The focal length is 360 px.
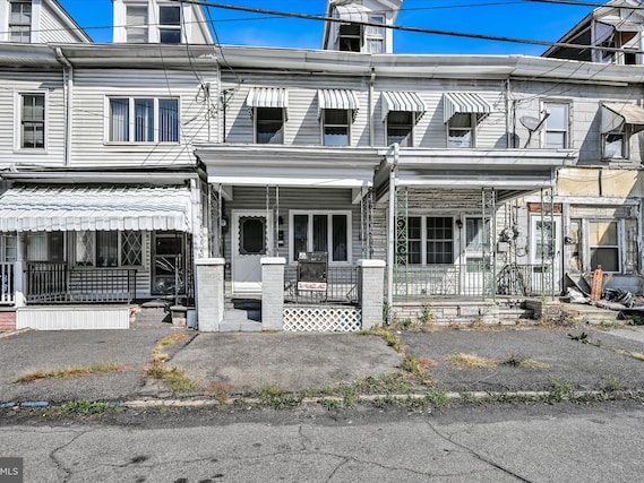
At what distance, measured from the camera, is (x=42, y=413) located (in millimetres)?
4080

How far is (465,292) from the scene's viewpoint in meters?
10.6

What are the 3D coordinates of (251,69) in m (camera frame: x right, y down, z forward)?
(-2.16, -5.28, 10.94)

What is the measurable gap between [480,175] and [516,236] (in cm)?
345

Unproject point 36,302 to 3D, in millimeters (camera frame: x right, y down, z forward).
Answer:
(-7155, 1531, 8713)

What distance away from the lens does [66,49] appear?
976cm

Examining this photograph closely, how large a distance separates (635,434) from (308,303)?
5.95 meters

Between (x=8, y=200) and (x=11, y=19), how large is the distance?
6304 mm

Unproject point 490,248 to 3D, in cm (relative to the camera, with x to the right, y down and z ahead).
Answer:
(527, 21, 1151)

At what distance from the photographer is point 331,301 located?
30.3 feet

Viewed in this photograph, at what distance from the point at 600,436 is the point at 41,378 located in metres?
7.07

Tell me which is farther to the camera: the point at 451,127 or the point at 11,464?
the point at 451,127

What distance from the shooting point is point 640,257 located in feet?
39.5

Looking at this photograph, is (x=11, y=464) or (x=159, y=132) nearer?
(x=11, y=464)

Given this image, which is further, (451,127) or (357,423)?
(451,127)

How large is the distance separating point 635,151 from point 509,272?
596 centimetres

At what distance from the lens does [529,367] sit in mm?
5920

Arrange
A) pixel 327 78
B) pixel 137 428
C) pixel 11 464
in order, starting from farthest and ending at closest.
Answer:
pixel 327 78 → pixel 137 428 → pixel 11 464

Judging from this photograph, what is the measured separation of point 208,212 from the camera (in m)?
9.36

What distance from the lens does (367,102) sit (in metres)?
11.3

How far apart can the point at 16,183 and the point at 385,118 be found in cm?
1029

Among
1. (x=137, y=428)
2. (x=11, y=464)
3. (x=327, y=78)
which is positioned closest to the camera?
(x=11, y=464)

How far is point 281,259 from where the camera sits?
7.94 m
